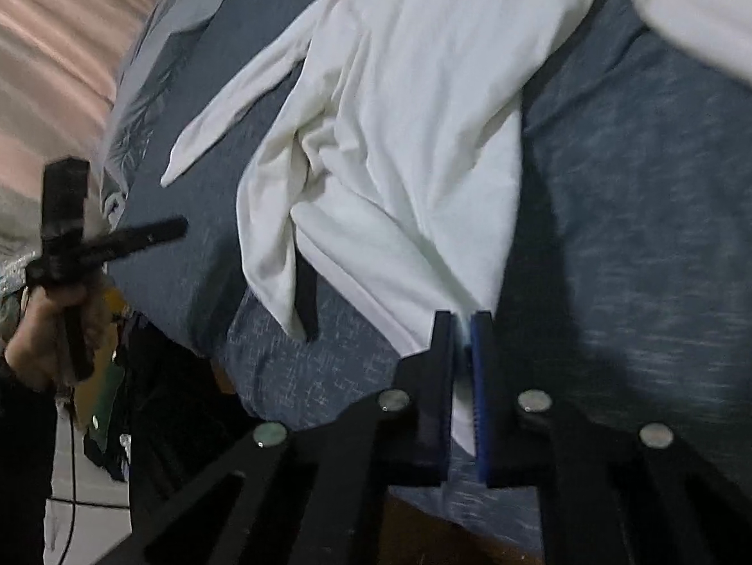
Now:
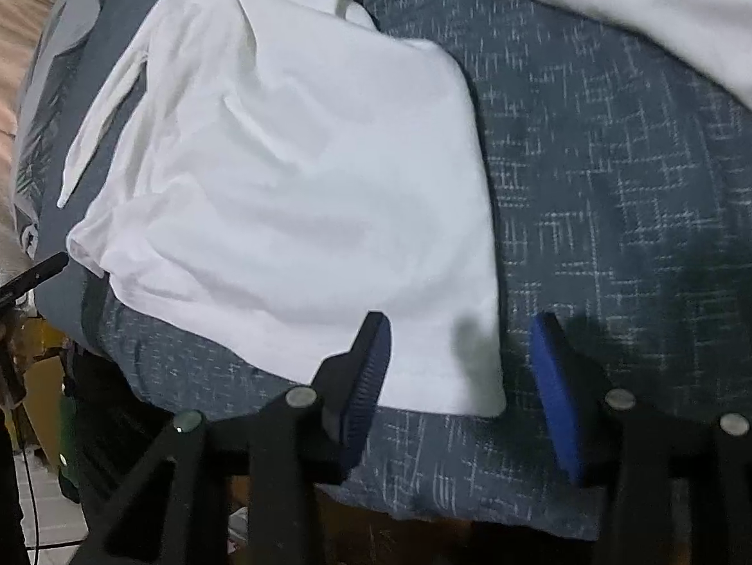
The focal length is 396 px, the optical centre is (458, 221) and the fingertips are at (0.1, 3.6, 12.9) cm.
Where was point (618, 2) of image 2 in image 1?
out of view
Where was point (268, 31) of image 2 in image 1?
[477, 61]
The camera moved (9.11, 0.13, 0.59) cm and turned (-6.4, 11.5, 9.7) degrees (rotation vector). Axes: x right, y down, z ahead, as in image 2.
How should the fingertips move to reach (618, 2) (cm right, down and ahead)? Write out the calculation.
Same point in image 1: out of view, so can't triangulate
Estimated depth ≈ 13.8 cm
Right of the camera ≈ 6.7 cm
Down from the camera ≈ -9.2 cm
Offset = (right, down, depth) − fingertips = (6.7, -9.2, 13.8) − (0.1, 3.6, 12.9) = (6.6, -12.8, 0.9) cm
Would closing now pinch that exact spot? no
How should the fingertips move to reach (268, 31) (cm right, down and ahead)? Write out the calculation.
Same point in image 1: (477, 61)
Lens distortion: too large to triangulate
Estimated depth ≈ 24.4 cm
Right of the camera ≈ -14.0 cm
Down from the camera ≈ -14.0 cm
Offset = (right, down, depth) − fingertips = (-14.0, -14.0, 24.4) − (0.1, 3.6, 12.9) = (-14.1, -17.6, 11.5) cm
Would closing now pinch that exact spot? no
